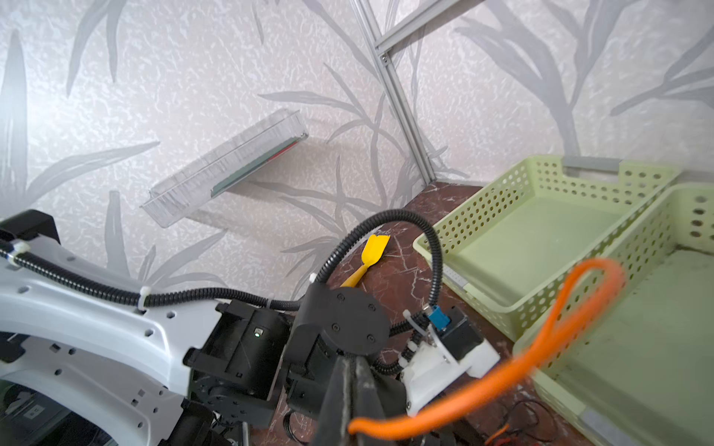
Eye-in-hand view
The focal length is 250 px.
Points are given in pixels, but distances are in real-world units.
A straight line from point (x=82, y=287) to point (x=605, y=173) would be six hundred fifty-one millimetres long.
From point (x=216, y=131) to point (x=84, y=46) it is two hundred forty-seven millimetres.
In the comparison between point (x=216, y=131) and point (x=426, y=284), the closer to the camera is point (x=426, y=284).
